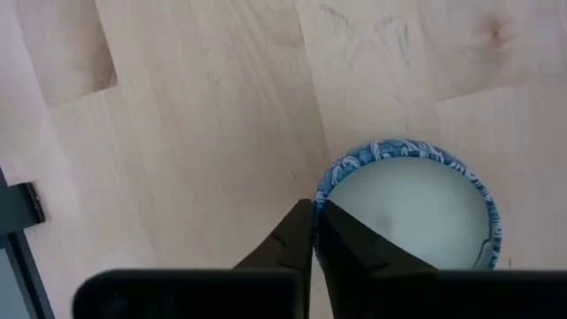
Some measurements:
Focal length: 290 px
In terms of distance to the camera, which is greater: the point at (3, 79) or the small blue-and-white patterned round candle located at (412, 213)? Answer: the point at (3, 79)
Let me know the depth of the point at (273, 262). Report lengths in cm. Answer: 6.1 centimeters
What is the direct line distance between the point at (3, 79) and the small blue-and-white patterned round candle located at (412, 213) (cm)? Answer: 21.8 centimeters
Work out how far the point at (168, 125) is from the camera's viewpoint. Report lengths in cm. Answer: 14.3 centimeters
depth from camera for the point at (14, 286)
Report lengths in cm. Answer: 17.2 centimeters
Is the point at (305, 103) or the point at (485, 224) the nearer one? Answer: the point at (485, 224)
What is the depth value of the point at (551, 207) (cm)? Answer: 11.9 centimeters
